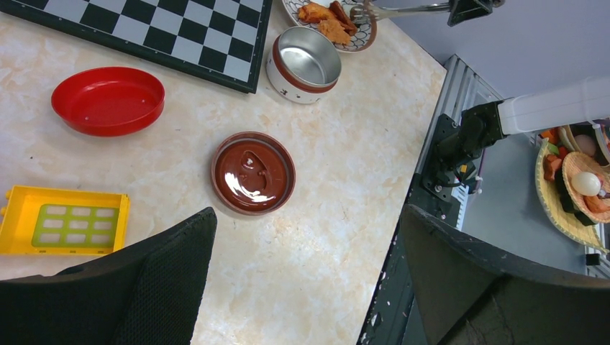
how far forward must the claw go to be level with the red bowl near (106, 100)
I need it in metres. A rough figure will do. 0.22 m
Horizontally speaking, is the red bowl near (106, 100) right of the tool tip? no
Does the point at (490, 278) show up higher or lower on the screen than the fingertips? lower
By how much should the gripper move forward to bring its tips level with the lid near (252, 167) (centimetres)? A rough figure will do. 20 cm
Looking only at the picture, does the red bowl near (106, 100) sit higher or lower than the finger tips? higher
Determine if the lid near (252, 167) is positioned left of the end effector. yes
